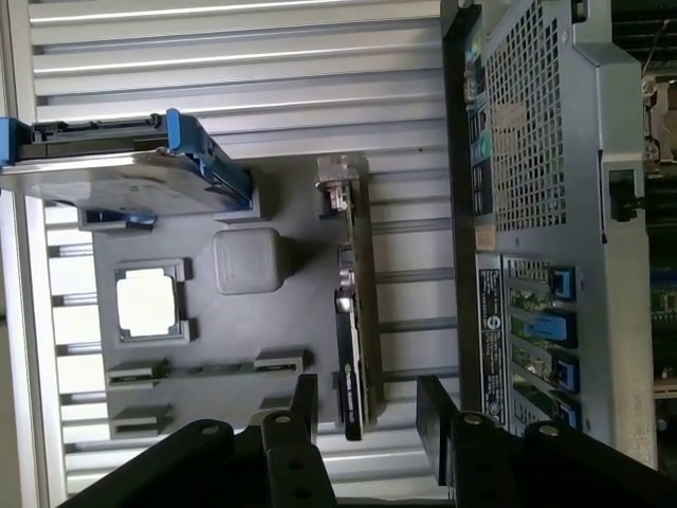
[request] Distance of point <534, 385> from the lens? No need to be exact. Use a full sentence.
[reply] In camera coordinates, point <534, 385> has a depth of 28 cm.
[request] Point <487, 90> closer than point <282, 111>? Reply YES or NO.
[reply] YES
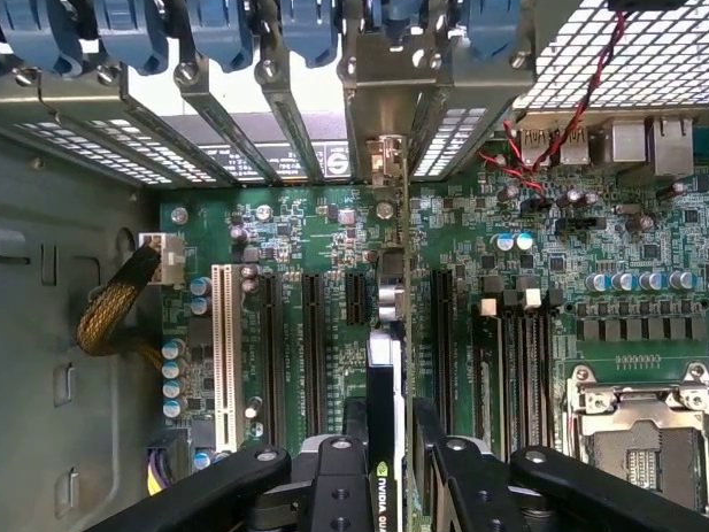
[request] Distance of point <449, 97> from the lens? No need to be exact. Use a full sentence.
[reply] In camera coordinates, point <449, 97> has a depth of 12 cm.
[request] Point <197, 128> closer than point <352, 488>? Reply YES or NO.
[reply] NO
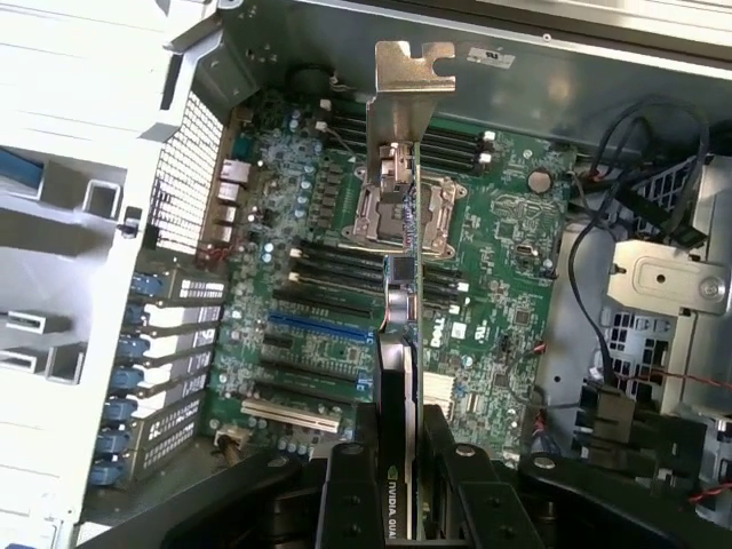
[request] Distance of point <254, 100> from the lens? No need to be exact. Use a full sentence.
[reply] In camera coordinates, point <254, 100> has a depth of 41 cm.
[request] Point <286, 248> closer than point <174, 93>? Reply YES or NO.
[reply] NO
